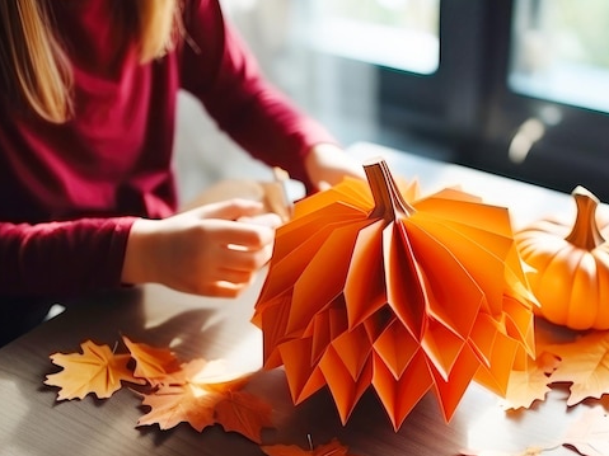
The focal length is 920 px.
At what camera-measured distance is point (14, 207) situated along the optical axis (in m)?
0.93

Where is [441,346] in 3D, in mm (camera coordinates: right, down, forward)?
(94, 81, 632)

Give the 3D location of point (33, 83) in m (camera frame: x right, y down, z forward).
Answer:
(-0.25, -0.14, 0.86)

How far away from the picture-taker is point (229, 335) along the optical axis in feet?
2.48

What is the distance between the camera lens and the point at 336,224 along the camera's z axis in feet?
2.20

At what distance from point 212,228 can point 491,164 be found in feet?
2.46

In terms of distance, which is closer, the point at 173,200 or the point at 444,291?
the point at 444,291

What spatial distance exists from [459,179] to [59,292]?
1.36 ft

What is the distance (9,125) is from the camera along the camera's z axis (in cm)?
89

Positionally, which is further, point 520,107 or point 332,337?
point 520,107

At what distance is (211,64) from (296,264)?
0.44 meters

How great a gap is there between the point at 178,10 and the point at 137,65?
0.08 meters

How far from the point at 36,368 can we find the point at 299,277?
9.0 inches

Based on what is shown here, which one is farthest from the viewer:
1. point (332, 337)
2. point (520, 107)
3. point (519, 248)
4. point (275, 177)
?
point (520, 107)

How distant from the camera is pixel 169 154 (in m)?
1.04

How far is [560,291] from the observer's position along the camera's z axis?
28.2 inches

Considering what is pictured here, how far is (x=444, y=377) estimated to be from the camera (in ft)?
2.02

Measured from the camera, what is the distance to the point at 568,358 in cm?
70

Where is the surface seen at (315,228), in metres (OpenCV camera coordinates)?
(0.01, 0.00, 0.68)

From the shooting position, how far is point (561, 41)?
4.29 feet

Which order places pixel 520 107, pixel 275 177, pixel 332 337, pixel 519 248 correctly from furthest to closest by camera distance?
pixel 520 107 → pixel 275 177 → pixel 519 248 → pixel 332 337

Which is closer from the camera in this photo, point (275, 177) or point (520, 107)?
point (275, 177)
